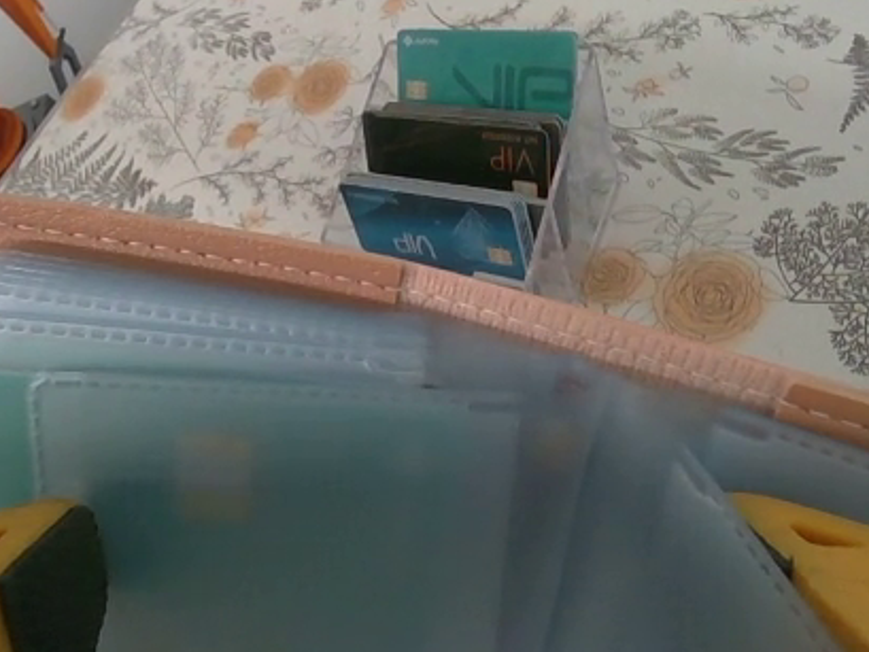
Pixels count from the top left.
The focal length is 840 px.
After applying np.flipud to the image, which would appear higher, the wallet or the teal credit card at (519, 71)?
Answer: the wallet
If objects were handed over in order from the top of the image to the bottom, which of the teal credit card at (519, 71) or the wallet would be handed over first?
Answer: the teal credit card
